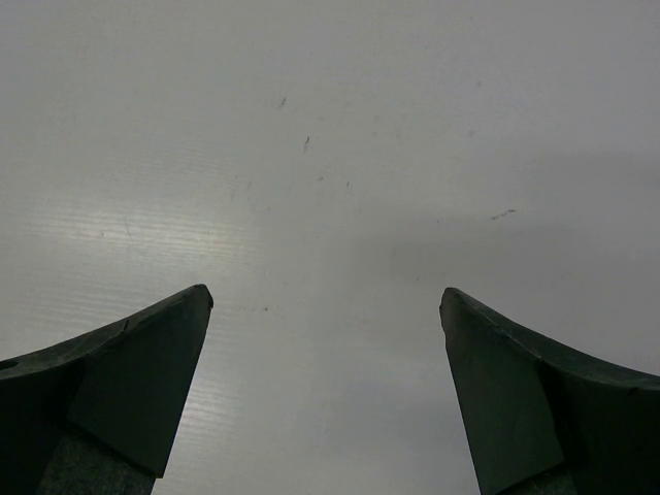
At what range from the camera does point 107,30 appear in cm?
30.9

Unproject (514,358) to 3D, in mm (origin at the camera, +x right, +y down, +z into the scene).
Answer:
(38, 24, 87)

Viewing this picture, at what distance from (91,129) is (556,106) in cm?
34.7

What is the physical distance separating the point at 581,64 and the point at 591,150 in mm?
68

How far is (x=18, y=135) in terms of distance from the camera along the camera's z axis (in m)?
0.296

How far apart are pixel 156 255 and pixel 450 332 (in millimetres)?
222

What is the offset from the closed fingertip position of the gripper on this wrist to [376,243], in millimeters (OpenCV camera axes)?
(33, -19, 136)

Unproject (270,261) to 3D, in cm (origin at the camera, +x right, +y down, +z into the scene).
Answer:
(-4.7, 1.1, 28.3)

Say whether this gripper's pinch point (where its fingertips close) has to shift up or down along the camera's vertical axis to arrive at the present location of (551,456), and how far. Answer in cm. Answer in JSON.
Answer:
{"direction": "down", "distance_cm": 1.9}

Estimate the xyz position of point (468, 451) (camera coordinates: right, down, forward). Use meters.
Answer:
(0.086, 0.136, 0.266)

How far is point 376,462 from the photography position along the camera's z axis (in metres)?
0.265

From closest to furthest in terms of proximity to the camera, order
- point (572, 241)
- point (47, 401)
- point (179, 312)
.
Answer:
1. point (47, 401)
2. point (179, 312)
3. point (572, 241)

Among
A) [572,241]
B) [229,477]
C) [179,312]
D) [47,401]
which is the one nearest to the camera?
[47,401]

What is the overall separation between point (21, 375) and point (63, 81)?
0.316 meters

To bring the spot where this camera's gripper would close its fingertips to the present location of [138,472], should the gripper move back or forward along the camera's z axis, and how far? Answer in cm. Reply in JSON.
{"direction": "back", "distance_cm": 5.0}

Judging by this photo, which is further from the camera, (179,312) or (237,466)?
(237,466)

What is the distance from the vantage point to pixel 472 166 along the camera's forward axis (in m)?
0.293

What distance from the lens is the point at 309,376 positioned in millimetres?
272

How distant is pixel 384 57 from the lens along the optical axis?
30.6cm

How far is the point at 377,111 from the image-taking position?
299 millimetres

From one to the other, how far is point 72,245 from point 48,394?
10.14 inches

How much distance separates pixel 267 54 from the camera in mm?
306

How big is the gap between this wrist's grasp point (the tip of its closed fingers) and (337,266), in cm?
13.4

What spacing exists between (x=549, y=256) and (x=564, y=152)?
0.079 metres

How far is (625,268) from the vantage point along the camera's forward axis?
283 mm

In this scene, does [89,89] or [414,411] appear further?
[89,89]
